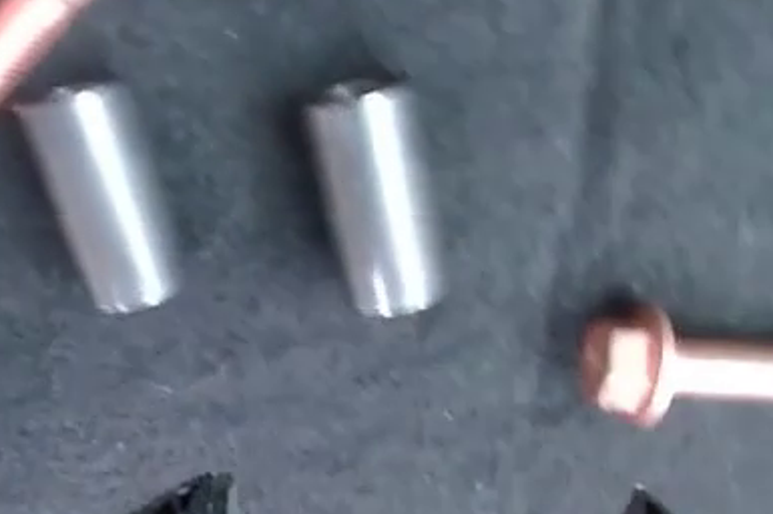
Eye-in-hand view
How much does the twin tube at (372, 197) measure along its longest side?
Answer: 42 mm
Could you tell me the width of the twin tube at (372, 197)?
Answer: 19 mm
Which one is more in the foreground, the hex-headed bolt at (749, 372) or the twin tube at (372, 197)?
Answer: The twin tube
